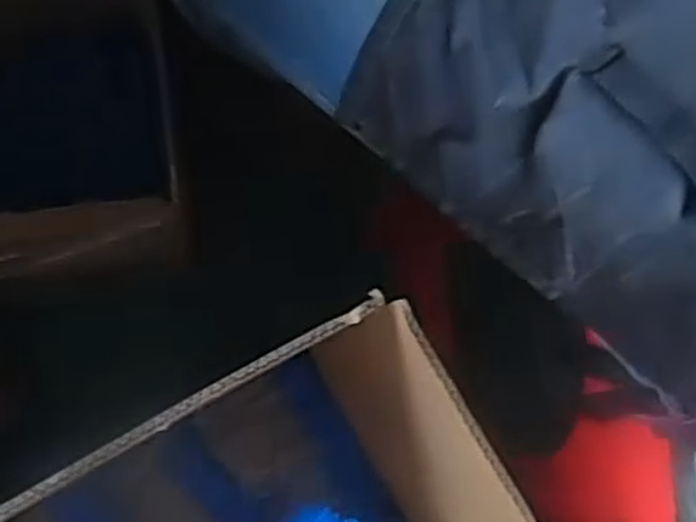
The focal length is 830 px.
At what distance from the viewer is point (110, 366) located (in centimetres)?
79.5

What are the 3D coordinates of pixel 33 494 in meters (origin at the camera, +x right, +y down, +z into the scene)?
(-0.180, 0.134, 0.455)

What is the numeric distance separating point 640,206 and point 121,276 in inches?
20.69

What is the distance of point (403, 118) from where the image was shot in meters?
0.409

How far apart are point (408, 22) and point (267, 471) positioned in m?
0.556

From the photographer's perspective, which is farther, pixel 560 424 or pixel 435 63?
pixel 560 424

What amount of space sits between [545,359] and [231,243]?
0.329m

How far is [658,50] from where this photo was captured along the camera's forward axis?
1.313ft

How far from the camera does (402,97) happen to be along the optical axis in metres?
0.404

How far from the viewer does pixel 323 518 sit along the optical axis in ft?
2.006

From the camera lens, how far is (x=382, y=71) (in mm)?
404

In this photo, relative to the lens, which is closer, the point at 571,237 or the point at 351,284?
the point at 571,237

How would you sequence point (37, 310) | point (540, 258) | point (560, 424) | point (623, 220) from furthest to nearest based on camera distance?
point (37, 310) → point (560, 424) → point (540, 258) → point (623, 220)

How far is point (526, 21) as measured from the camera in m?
0.397

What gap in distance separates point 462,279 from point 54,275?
1.271ft

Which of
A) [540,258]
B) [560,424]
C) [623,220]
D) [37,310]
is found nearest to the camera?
[623,220]

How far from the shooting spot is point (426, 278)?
809 mm

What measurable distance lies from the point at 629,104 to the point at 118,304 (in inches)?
21.30

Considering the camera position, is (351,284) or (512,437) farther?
(351,284)

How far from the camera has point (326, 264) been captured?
0.807m

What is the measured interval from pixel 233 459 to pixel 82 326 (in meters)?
0.204

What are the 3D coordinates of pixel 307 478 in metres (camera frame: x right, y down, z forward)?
(-0.043, 0.219, 0.841)

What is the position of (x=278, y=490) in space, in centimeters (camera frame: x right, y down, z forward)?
(-7.2, 23.0, 83.4)
